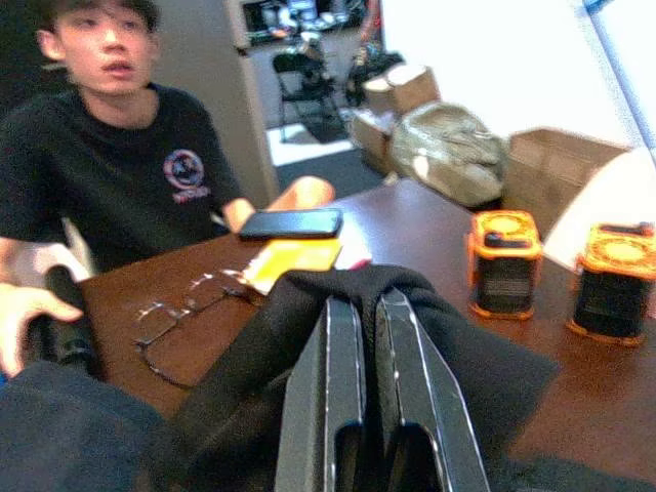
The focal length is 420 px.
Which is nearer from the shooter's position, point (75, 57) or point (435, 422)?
point (435, 422)

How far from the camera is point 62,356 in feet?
1.501

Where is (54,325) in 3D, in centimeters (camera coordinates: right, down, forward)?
(-33.2, 9.6, 49.9)

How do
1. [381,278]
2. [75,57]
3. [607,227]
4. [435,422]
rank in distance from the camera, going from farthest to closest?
[75,57], [607,227], [381,278], [435,422]

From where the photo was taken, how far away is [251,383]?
0.379ft

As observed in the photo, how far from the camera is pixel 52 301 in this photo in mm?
507

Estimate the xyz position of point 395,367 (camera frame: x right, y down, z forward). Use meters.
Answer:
(0.011, 0.021, 0.073)

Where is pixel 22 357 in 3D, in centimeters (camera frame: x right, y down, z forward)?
(-35.5, 12.9, 47.7)

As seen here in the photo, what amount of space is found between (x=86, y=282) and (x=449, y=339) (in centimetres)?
68.0

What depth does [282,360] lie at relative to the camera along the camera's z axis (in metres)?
0.112

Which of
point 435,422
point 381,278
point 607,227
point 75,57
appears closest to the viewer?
point 435,422

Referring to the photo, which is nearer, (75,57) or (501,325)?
(501,325)

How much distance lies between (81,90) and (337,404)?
0.865m

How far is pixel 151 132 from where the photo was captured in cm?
80.3

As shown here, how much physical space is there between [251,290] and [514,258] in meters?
0.323

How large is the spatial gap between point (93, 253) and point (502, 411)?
0.933m

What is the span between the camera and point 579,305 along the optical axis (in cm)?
39.4

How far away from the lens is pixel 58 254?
2.551 feet

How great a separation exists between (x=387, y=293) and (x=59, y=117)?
834 millimetres

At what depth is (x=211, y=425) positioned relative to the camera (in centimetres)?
11.8

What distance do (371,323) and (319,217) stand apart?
597mm

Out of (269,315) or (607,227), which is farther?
(607,227)

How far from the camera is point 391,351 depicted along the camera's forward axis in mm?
77
